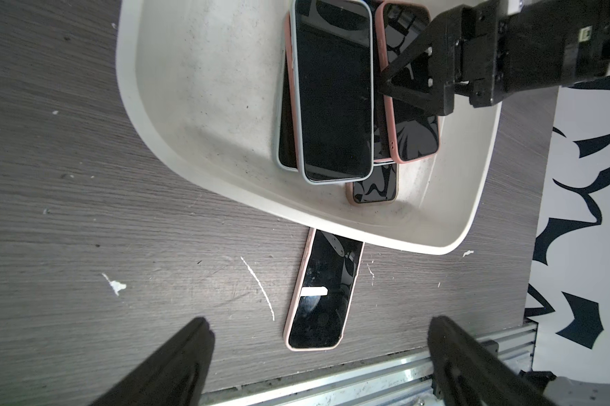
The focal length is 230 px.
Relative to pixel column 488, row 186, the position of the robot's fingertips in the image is lower.
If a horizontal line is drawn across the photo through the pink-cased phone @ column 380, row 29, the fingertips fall below it.
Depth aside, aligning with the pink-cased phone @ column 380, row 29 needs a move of 64 mm to the right and 125 mm up.
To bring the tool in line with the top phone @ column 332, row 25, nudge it right.
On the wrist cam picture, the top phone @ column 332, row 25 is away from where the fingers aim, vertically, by 126 mm up.
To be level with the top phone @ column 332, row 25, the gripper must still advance 191 mm.
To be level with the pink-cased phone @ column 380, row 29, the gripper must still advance 205 mm.
